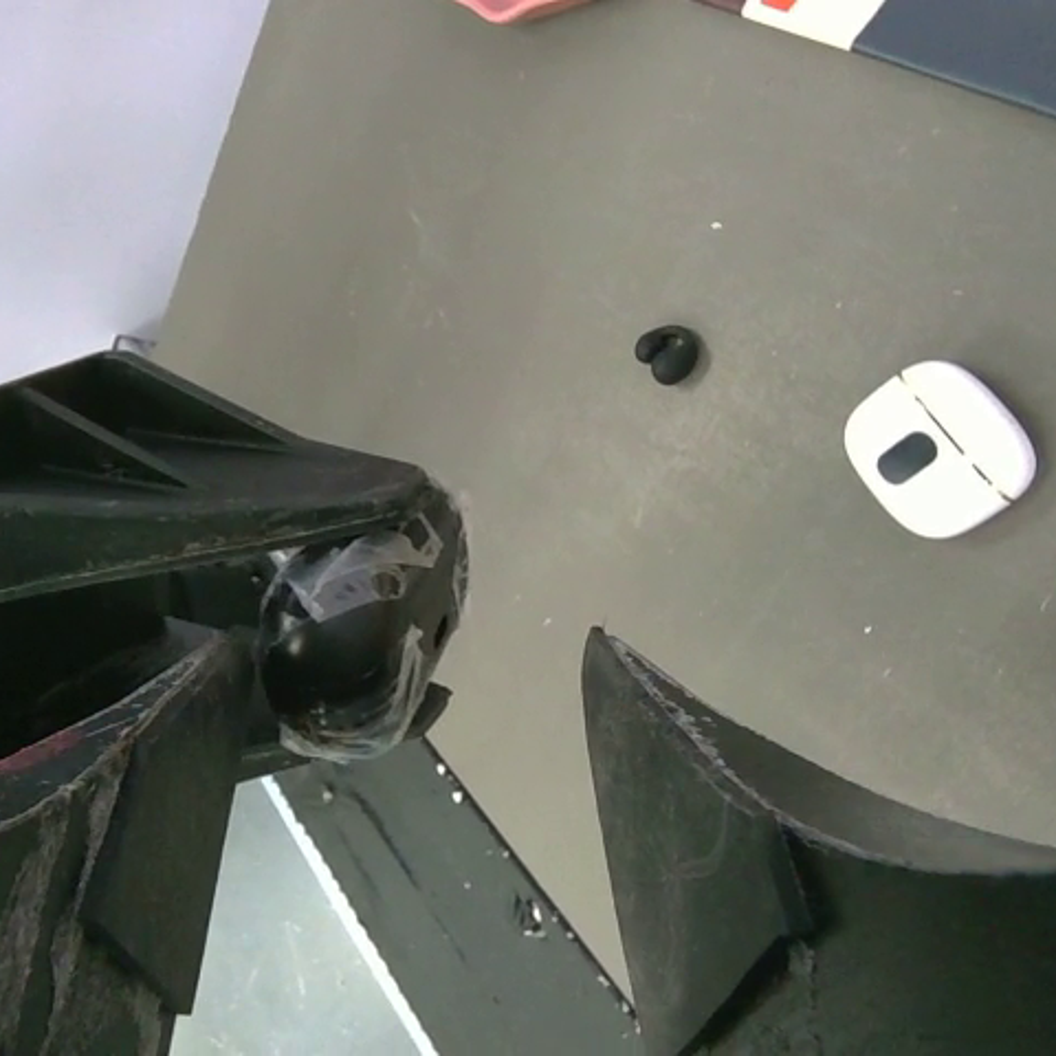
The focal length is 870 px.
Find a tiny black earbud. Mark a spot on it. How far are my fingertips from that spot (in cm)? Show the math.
Where the fingertips would meet: pixel (415, 652), depth ≈ 14.9 cm
Tiny black earbud: pixel (669, 350), depth ≈ 35.0 cm
Ahead = object depth − fingertip depth = 35.0 − 14.9 = 20.1 cm
Right of the fingertips ≈ 9.8 cm
Down from the fingertips ≈ -9.5 cm
Distance = √(ahead² + right² + down²) = √(20.1² + 9.8² + (-9.5)²) = 24.3 cm
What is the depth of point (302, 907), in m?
0.530
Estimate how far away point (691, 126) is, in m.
0.356
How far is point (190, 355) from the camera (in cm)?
64.9
